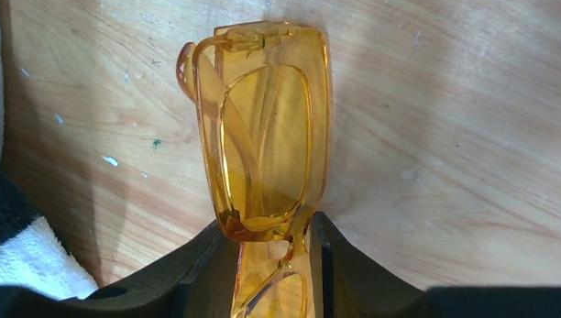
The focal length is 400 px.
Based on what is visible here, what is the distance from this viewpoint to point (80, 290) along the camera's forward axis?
0.186 metres

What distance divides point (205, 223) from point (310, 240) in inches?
2.09

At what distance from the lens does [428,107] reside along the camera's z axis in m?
0.121

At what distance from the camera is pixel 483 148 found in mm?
121

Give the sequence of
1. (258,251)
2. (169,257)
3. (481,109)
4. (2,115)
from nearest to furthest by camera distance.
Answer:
(169,257), (481,109), (258,251), (2,115)

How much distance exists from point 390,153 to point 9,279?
0.143m

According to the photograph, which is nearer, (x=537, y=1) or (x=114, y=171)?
(x=537, y=1)

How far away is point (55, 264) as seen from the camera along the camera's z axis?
159mm

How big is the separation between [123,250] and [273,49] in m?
0.130

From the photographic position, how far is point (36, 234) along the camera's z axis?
144 millimetres

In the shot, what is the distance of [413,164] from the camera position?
13.0 centimetres

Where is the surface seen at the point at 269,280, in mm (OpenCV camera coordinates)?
(-4, 44, 142)

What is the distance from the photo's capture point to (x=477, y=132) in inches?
4.71

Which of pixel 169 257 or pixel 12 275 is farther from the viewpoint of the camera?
pixel 12 275

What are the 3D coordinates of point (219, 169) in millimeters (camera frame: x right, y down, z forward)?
(-18, 3, 121)

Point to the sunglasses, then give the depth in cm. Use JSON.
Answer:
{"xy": [267, 144], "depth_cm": 12.4}

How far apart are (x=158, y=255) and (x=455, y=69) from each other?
0.147m

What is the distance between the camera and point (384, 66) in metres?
0.119
